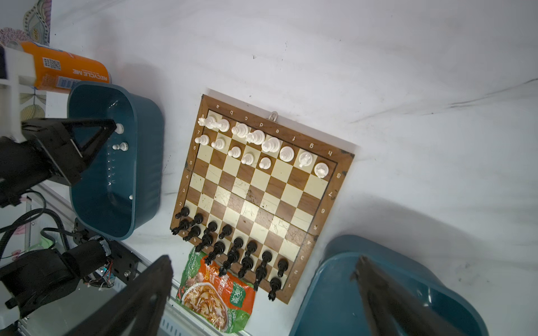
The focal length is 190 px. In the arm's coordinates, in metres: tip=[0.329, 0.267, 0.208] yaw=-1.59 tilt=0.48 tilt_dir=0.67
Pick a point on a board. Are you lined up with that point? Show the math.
Board: pixel (255, 200)
Spot straight below the gripper: (301, 183)
Gap right in the image: about -0.068 m
Gap up in the image: about -0.030 m
Image right, in the arm's axes = (cos(yaw), sin(yaw)) = (cos(-1.59), sin(-1.59)) = (-0.019, -1.000)
Image up, in the arm's axes = (-sin(yaw), cos(yaw)) = (1.000, -0.019)
Move = gap right * image right + gap up * image up = -0.068 * (-0.019, -1.000) + (-0.030) * (1.000, -0.019) = (-0.029, 0.069) m
Target = tip + move = (0.329, 0.267) + (-0.029, 0.069) = (0.300, 0.336) m
Distance to move = sqrt((-0.029)^2 + 0.069^2) = 0.075 m
Lined up (within 0.02 m)? 0.075 >= 0.02, so no
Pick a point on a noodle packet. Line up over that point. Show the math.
Noodle packet: pixel (215, 293)
Spot straight below the gripper: (301, 183)
Gap right in the image: about -0.153 m
Gap up in the image: about -0.206 m
Image right, in the arm's axes = (cos(yaw), sin(yaw)) = (cos(-1.59), sin(-1.59)) = (-0.019, -1.000)
Image up, in the arm's axes = (-sin(yaw), cos(yaw)) = (1.000, -0.019)
Move = gap right * image right + gap up * image up = -0.153 * (-0.019, -1.000) + (-0.206) * (1.000, -0.019) = (-0.203, 0.157) m
Target = tip + move = (0.329, 0.267) + (-0.203, 0.157) = (0.126, 0.424) m
Distance to move = sqrt((-0.203)^2 + 0.157^2) = 0.257 m
Lined up to begin with (within 0.02 m)? 0.257 >= 0.02, so no
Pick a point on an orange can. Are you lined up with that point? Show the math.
Orange can: pixel (73, 73)
Spot straight below the gripper: (301, 183)
Gap right in the image: about -0.372 m
Gap up in the image: about 0.160 m
Image right, in the arm's axes = (cos(yaw), sin(yaw)) = (cos(-1.59), sin(-1.59)) = (-0.019, -1.000)
Image up, in the arm's axes = (-sin(yaw), cos(yaw)) = (1.000, -0.019)
Move = gap right * image right + gap up * image up = -0.372 * (-0.019, -1.000) + 0.160 * (1.000, -0.019) = (0.167, 0.369) m
Target = tip + move = (0.329, 0.267) + (0.167, 0.369) = (0.496, 0.636) m
Distance to move = sqrt(0.167^2 + 0.369^2) = 0.405 m
Lined up (within 0.02 m)? 0.405 >= 0.02, so no
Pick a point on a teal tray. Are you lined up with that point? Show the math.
Teal tray: pixel (149, 163)
Spot straight below the gripper: (301, 183)
Gap right in the image: about -0.252 m
Gap up in the image: about 0.020 m
Image right, in the arm's axes = (cos(yaw), sin(yaw)) = (cos(-1.59), sin(-1.59)) = (-0.019, -1.000)
Image up, in the arm's axes = (-sin(yaw), cos(yaw)) = (1.000, -0.019)
Move = gap right * image right + gap up * image up = -0.252 * (-0.019, -1.000) + 0.020 * (1.000, -0.019) = (0.025, 0.252) m
Target = tip + move = (0.329, 0.267) + (0.025, 0.252) = (0.354, 0.519) m
Distance to move = sqrt(0.025^2 + 0.252^2) = 0.253 m
Lined up (within 0.02 m)? 0.253 >= 0.02, so no
